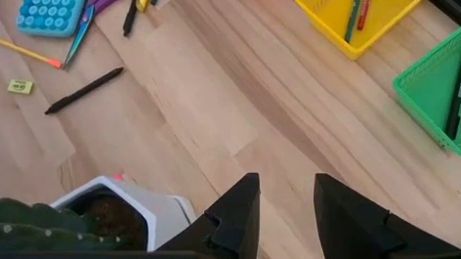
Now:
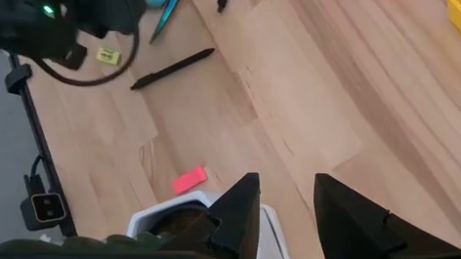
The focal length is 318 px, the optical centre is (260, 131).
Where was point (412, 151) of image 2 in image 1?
[296, 129]
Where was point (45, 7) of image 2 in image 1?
moved
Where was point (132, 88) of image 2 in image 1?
[46, 113]
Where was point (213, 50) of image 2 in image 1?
[122, 69]
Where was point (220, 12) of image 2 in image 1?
[126, 36]
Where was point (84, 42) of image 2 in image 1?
out of view
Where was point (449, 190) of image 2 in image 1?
[328, 155]
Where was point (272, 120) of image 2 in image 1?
[179, 122]
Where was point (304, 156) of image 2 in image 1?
[209, 148]
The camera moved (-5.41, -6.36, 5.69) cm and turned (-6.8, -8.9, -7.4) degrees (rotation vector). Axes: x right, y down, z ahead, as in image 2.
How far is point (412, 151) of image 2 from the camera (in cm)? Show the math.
Match in image 1: (296, 129)
Lens distortion: small
With the camera's turn undone = (296, 129) rotated by (6.8, 8.9, 7.4) degrees = (350, 99)
Disparity in x = 350 - 412 = -62 px
Pixels from centre = 350 - 260 = 90 px
Depth = (focal length * move right - pixels from centre * move ahead) / disparity = (318 * (-5.41) - 90 * 5.69) / (-62) = (-1720.38 - 512.1) / (-62) = -2232.48 / (-62) = 36.0 cm
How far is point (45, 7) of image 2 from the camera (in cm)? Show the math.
Match in image 1: it moved, so can't triangulate
Estimated depth ~ 26.0 cm
